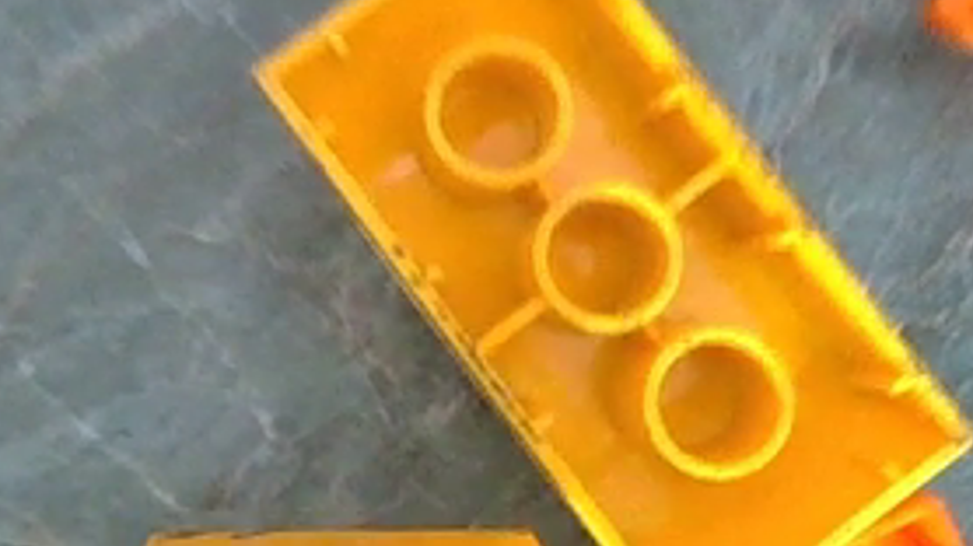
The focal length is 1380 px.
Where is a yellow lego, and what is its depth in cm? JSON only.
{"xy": [505, 120], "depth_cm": 12.8}
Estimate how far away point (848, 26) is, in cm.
14.6
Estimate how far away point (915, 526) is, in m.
0.129
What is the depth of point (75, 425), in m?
0.143
